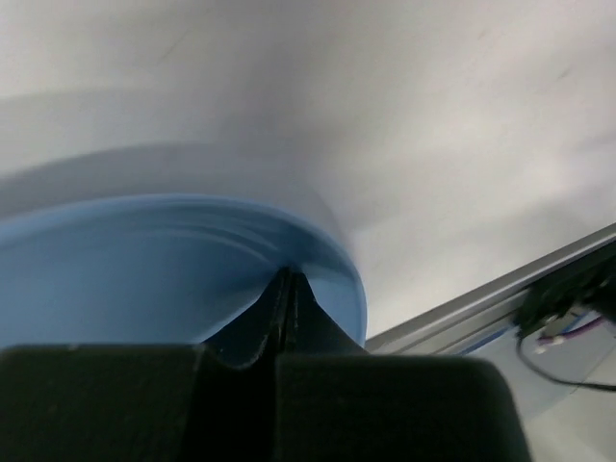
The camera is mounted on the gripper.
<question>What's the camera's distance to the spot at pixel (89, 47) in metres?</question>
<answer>Maybe 0.081 m.</answer>
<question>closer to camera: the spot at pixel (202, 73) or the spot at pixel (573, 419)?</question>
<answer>The spot at pixel (202, 73) is closer to the camera.</answer>
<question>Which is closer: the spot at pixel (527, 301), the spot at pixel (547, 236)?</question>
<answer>The spot at pixel (547, 236), by the look of it.</answer>
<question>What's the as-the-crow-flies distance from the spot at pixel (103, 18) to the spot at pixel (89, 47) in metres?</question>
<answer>Somewhere around 0.007 m.</answer>
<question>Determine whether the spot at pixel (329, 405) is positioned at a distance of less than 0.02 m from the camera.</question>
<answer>no</answer>
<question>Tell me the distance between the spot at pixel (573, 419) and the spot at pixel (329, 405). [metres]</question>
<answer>It comes to 0.961 m.</answer>
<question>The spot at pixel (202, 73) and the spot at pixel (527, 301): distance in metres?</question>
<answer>Straight line: 0.300 m.</answer>
